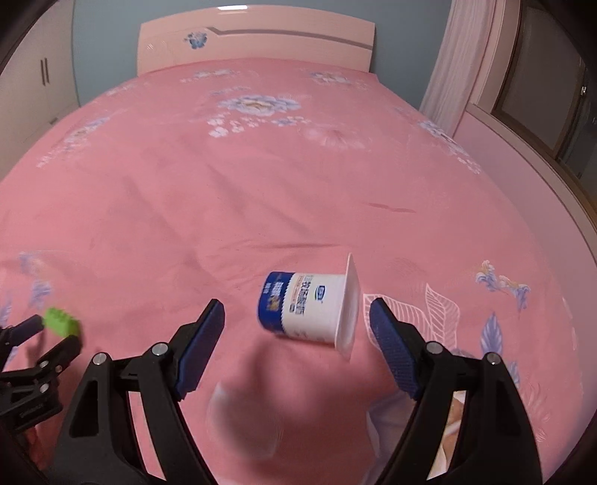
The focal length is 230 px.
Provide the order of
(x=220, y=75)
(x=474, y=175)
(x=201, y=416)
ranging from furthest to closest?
(x=220, y=75) > (x=474, y=175) > (x=201, y=416)

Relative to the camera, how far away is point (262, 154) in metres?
0.325

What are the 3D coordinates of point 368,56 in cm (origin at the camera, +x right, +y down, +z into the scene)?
(52.7, -136.4, 118.2)

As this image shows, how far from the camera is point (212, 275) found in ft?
0.628

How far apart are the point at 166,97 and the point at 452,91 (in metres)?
1.662

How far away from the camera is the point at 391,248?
0.752ft

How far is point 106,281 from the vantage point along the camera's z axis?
0.166 m

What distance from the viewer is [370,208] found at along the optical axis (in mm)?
268

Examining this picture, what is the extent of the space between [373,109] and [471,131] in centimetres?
107.0

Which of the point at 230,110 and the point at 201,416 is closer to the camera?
the point at 201,416

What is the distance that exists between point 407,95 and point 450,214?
173.9 centimetres

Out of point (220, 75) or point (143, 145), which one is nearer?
point (143, 145)

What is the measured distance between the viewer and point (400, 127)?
0.522 m

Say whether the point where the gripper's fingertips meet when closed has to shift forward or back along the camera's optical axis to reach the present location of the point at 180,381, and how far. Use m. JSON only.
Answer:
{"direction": "back", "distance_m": 0.069}

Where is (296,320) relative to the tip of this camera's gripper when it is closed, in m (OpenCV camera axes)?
(-0.001, 0.010, 0.008)

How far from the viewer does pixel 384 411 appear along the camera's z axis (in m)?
0.127

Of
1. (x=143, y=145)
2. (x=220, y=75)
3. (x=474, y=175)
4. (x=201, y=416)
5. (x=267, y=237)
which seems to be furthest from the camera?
(x=220, y=75)

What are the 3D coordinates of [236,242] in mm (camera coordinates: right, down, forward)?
(-58, -2, 216)

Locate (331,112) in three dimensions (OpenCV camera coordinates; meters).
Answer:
(0.089, -0.336, 0.506)

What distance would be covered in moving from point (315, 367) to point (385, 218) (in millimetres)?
188

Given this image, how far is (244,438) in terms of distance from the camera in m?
0.110

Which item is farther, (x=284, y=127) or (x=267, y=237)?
(x=284, y=127)

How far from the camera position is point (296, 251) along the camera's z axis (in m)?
0.215

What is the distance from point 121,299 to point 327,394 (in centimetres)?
19.1

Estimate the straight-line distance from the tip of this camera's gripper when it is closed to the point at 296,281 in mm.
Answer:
24

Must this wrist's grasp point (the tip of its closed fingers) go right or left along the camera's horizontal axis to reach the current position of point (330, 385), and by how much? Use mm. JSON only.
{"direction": "right", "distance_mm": 23}

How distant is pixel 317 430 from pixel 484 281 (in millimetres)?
249
